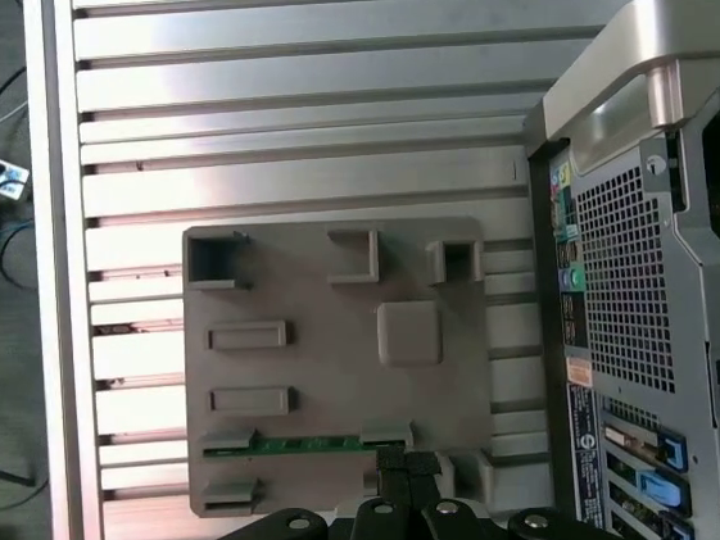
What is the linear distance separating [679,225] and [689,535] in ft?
0.456

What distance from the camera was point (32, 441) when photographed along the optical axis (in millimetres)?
1181

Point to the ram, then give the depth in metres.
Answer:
[306,443], 0.349 metres

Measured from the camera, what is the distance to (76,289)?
0.375 metres

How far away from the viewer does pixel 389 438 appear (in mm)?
337

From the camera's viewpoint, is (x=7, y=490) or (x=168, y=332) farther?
(x=7, y=490)

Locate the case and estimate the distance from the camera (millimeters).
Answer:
(633, 286), 259 millimeters

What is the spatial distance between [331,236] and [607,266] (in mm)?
173

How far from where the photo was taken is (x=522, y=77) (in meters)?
0.380

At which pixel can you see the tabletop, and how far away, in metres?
(288,92), 0.382 metres

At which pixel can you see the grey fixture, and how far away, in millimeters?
(339, 363), 362 millimeters

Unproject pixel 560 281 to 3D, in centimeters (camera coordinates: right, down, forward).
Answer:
(14.1, 0.8, 35.3)

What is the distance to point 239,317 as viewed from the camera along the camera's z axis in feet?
1.194

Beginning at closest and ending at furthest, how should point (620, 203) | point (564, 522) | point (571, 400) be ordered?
point (564, 522)
point (620, 203)
point (571, 400)

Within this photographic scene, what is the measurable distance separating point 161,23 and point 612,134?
12.87 inches

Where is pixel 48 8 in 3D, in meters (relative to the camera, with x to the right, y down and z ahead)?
(-0.234, -0.197, 0.388)

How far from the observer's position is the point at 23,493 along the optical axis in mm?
1175

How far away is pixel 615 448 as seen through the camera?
1.051ft

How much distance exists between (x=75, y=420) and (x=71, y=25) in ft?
0.962

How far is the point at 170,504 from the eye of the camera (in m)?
0.366

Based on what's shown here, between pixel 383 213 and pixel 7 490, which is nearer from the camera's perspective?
pixel 383 213
